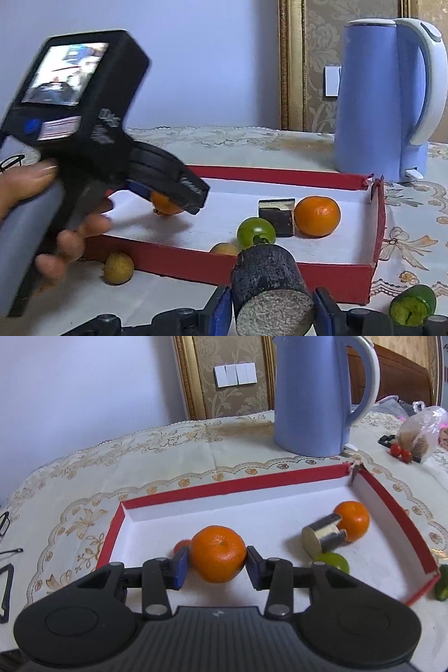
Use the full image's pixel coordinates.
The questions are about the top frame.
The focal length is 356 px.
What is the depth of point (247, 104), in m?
1.10
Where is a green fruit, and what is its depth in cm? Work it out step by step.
Location: (256, 231)
Edge pixels: (235, 236), (274, 227)
Size in the image = sqrt((274 - 235)^2 + (236 - 227)^2) = 40 px
Actual size: about 3.5 cm
Depth = focal length * actual size / size in the image = 356 * 3.5 / 40 = 31.1 cm
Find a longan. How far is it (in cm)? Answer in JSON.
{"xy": [118, 268], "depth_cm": 27.3}
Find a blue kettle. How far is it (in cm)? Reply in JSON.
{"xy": [389, 98], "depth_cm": 44.1}
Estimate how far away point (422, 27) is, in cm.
36.9
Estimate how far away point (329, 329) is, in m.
0.10
